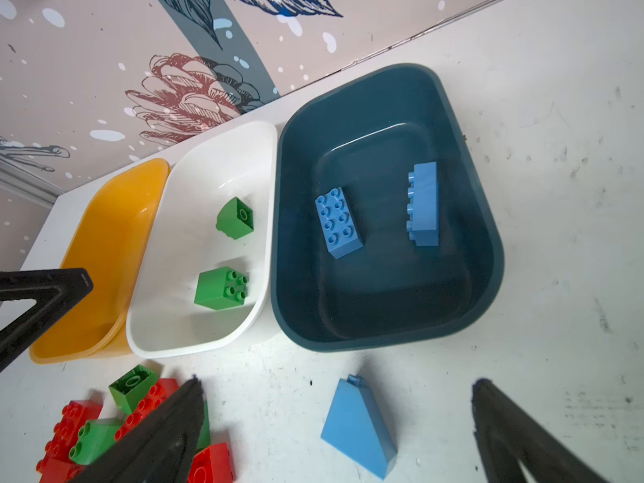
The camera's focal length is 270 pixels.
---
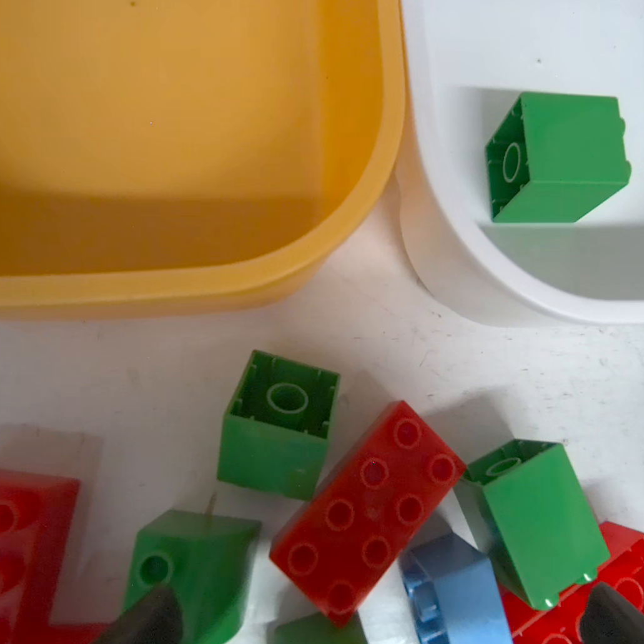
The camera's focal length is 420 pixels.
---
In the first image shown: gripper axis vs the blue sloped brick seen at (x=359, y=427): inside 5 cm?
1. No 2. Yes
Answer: 1.
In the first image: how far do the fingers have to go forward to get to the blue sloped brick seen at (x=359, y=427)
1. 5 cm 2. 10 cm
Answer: 1.
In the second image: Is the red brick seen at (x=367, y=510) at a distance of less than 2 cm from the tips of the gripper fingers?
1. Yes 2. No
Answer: 2.
